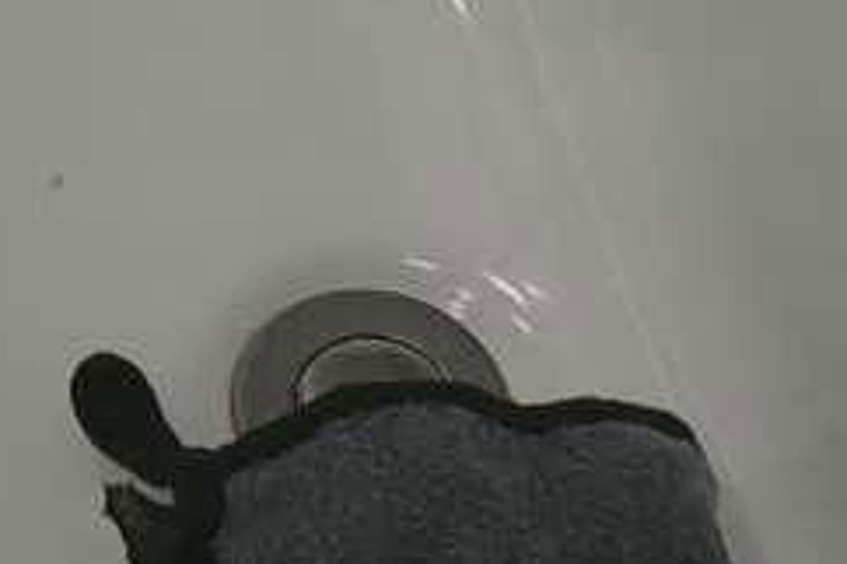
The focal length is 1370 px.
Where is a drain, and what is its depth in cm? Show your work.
Position in the image: (355, 338)
Edge pixels: (235, 369), (471, 335)
Apparent size = √((471 - 235)² + (369 - 335)²) = 238 px
Actual size ≈ 5.1 cm
Depth = focal length × actual size / apparent size = 1370 × 5.1 / 238 = 29.4 cm
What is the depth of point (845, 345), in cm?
25.3
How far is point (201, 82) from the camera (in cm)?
31.8
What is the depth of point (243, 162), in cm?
31.2
